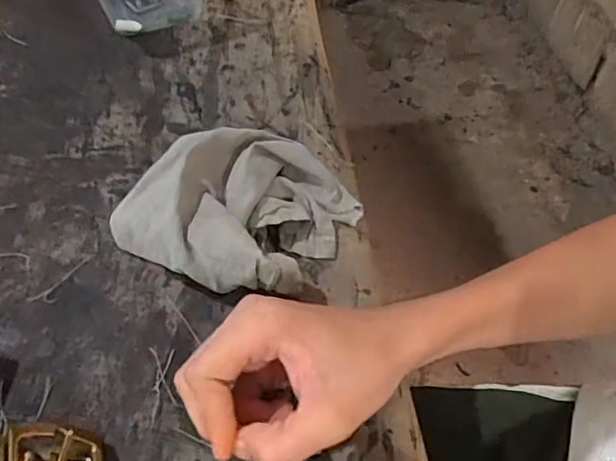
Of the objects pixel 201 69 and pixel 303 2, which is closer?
pixel 201 69

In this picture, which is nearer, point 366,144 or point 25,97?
point 25,97

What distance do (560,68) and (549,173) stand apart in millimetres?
424

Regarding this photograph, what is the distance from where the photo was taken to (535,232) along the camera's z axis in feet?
4.747

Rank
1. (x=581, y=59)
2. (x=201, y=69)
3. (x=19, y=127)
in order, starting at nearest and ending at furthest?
(x=19, y=127) < (x=201, y=69) < (x=581, y=59)

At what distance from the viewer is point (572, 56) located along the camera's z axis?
1719 mm

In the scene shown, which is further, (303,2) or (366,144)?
(366,144)

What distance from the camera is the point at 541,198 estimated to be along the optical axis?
1447 mm

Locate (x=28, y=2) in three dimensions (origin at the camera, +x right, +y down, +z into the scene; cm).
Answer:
(-26.5, -21.6, 52.8)

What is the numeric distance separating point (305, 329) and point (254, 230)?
0.116 meters

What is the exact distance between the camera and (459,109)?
1.646m

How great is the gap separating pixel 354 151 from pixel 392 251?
0.989 ft

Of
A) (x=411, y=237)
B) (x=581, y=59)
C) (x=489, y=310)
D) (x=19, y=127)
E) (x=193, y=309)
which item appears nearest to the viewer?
(x=489, y=310)

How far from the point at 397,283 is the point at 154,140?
0.931 meters

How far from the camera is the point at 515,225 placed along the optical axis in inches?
56.55

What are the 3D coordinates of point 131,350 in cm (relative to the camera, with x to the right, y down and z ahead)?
(-10.6, 7.2, 33.4)

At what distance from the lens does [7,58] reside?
1.570ft

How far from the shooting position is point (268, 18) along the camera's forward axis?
517mm

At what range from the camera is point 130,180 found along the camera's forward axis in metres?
0.407

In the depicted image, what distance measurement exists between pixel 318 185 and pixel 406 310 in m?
0.126

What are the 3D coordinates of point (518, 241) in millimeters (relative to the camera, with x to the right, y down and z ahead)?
(548, 30, 1450)

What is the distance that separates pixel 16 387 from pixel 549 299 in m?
0.314

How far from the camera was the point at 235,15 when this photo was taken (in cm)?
52.4
